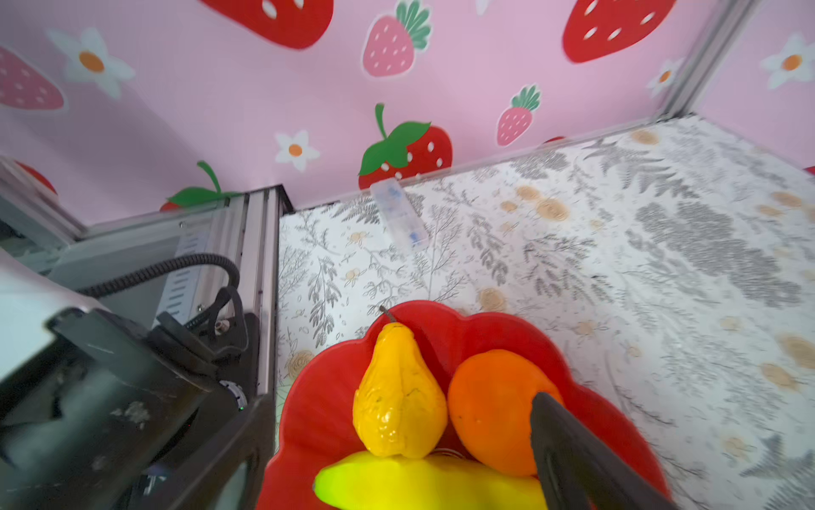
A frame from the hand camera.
Q: Which sideways direction is away from the orange near column 496, row 383 for the gripper, left or right?
A: Left
Q: Does the claw lie to the left of the red scalloped fruit bowl near column 318, row 434 here? Answer yes or no.
A: No
Q: so is the pear-shaped fruit near column 400, row 406 more than 2.1 inches from the fingertips in a straight line or what? Answer yes or no.
A: Yes
Q: Which vertical image direction gets the gripper out of the way of the red scalloped fruit bowl near column 318, row 434?
A: Up
